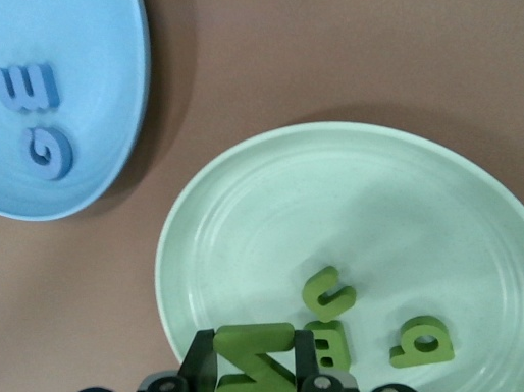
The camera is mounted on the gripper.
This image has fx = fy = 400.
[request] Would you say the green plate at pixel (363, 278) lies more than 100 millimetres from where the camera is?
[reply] yes
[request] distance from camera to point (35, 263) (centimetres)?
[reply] 28.9 centimetres
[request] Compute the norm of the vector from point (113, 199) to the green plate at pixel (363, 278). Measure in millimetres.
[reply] 156 millimetres
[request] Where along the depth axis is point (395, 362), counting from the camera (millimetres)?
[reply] 202 millimetres
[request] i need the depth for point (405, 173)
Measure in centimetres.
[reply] 17.3 centimetres
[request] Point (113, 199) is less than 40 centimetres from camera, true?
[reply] yes
